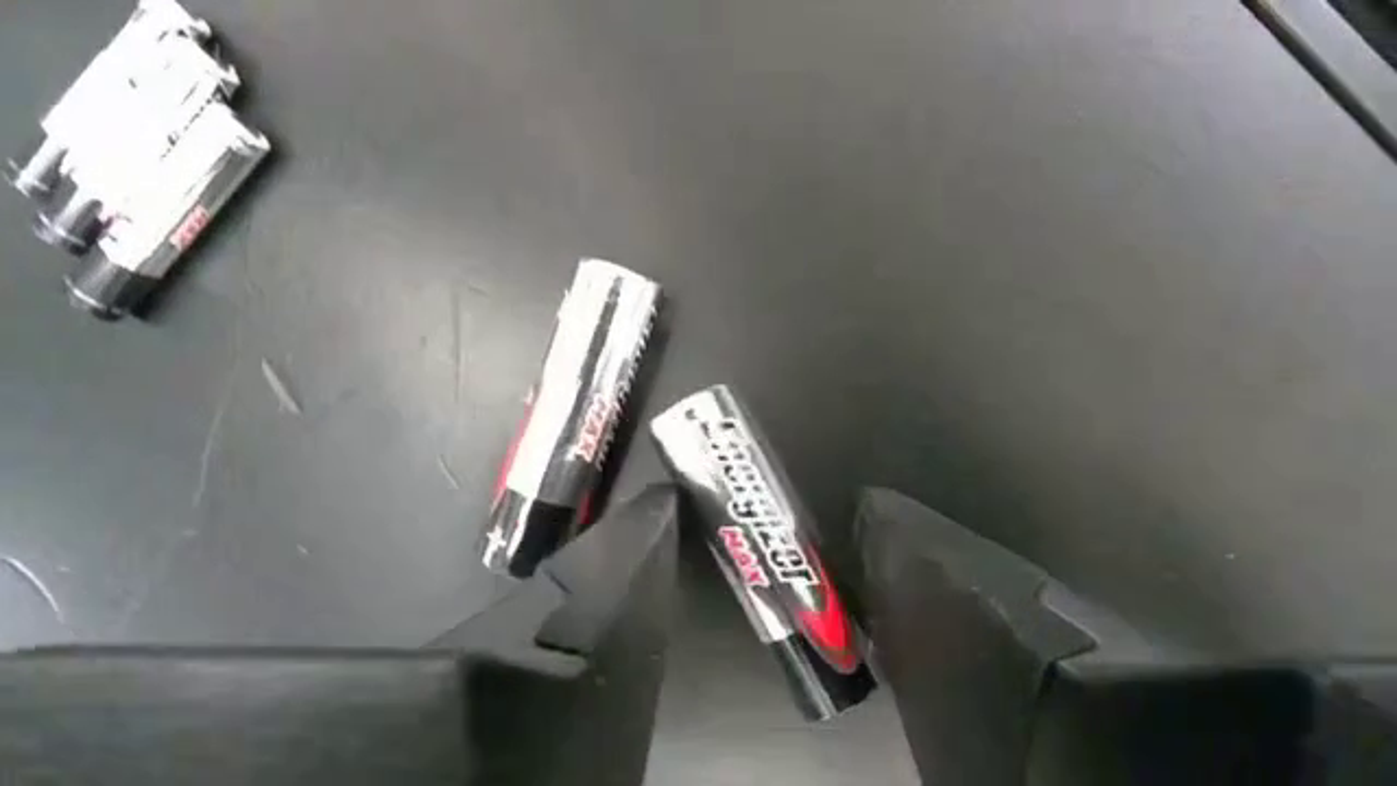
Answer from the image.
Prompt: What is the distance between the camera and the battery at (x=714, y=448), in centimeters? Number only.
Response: 10.8

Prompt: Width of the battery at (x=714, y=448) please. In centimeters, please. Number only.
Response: 1.5

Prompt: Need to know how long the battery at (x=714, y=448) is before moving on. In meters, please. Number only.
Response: 0.053

